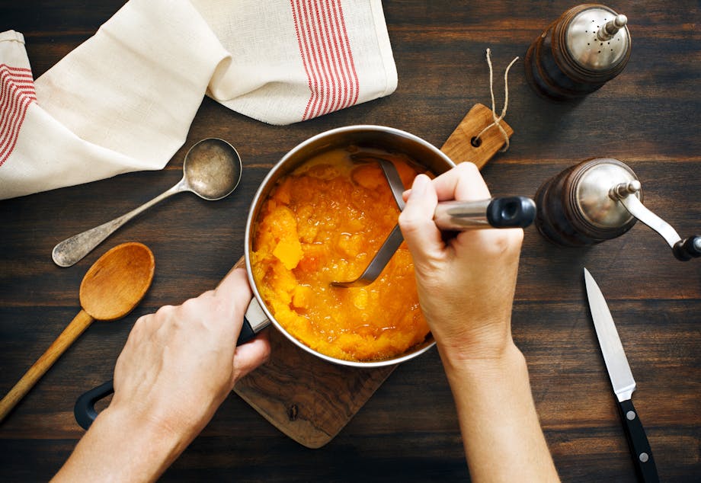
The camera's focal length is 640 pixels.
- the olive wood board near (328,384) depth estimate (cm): 56.4
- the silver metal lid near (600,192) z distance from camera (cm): 51.9
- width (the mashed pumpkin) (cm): 16.8
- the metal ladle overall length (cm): 18.8
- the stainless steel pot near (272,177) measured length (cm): 33.6
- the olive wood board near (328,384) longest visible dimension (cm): 33.4
